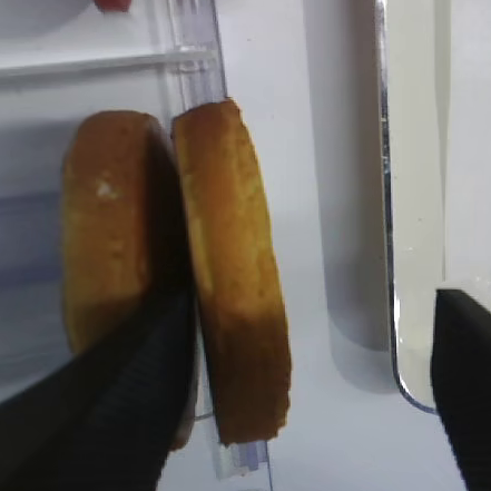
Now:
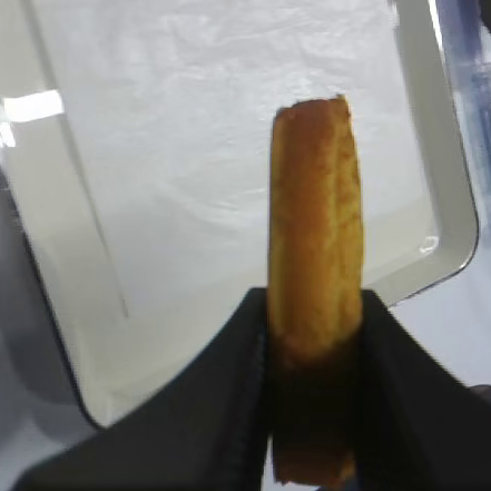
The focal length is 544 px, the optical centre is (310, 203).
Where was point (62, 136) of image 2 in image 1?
[437, 53]
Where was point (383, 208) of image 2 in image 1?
out of view
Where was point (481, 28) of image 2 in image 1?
out of view
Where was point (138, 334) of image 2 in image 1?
hidden
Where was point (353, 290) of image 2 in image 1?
moved
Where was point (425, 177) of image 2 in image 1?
out of view
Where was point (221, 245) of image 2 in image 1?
out of view
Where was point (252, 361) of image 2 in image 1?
on the gripper
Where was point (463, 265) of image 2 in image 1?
out of view
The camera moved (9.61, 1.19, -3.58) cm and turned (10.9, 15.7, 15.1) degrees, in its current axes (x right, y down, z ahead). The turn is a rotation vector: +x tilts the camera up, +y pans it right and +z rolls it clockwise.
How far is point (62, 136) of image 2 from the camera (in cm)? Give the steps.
Same point in image 1: (437, 53)
Lens distortion: small
Corrected for the turn = (437, 53) rotated by (-10.9, -15.7, -15.1) degrees = (257, 154)
Shift in x = 257 - 62 = 195 px
Pixels from centre = 257 - 310 = -53 px
Depth = (focal length * move right - pixels from centre * move ahead) / shift = (544 * 9.61 - (-53) * (-3.58)) / 195 = (5227.84 - 189.74) / 195 = 5038.1 / 195 = 25.8 cm
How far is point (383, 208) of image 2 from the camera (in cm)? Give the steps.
Same point in image 1: out of view, so can't triangulate
Depth by eye: about 35.4 cm
